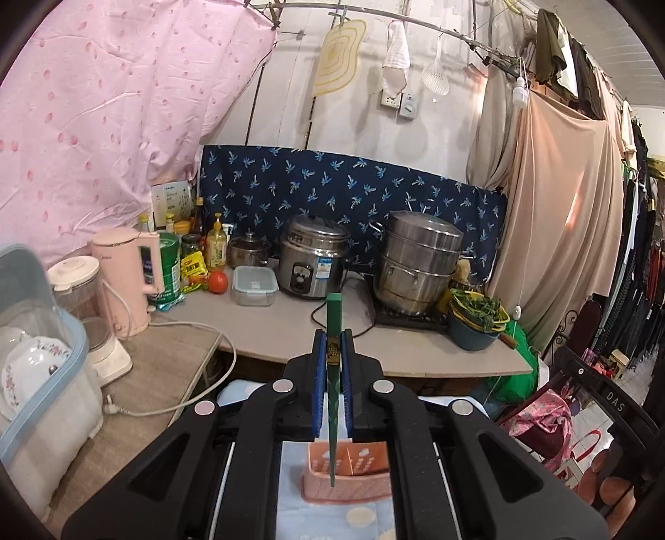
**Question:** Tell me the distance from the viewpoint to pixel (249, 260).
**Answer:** 99.1 cm

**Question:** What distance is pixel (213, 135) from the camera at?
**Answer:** 99.8 cm

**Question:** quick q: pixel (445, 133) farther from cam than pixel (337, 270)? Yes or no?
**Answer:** yes

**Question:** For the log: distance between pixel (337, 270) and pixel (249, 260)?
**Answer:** 36.2 cm

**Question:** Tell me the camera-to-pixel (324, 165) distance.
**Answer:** 100.5 cm

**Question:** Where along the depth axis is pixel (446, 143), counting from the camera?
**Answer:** 107.5 cm

